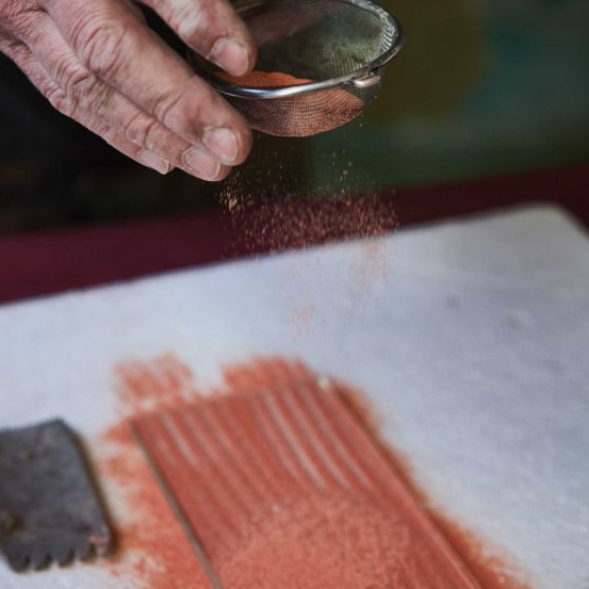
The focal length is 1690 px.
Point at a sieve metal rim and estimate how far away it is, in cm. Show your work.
Pixel: (312, 84)
Edges: (198, 68), (397, 20)
Size in the image = √((397 − 198)² + (68 − 20)²) = 205 px
Physical size ≈ 6.6 cm
Distance = focal length × physical size ÷ size in the image = 1690 × 6.6 ÷ 205 = 54.4 cm
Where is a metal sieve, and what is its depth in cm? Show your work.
Pixel: (312, 58)
Edges: (227, 97), (393, 18)
Size in the image = √((393 − 227)² + (97 − 18)²) = 184 px
Physical size ≈ 6.1 cm
Distance = focal length × physical size ÷ size in the image = 1690 × 6.1 ÷ 184 = 56.0 cm
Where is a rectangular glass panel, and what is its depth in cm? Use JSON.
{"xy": [326, 558], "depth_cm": 57.8}
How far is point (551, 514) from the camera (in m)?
0.602
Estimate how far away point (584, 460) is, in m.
0.624
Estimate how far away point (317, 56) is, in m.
0.571
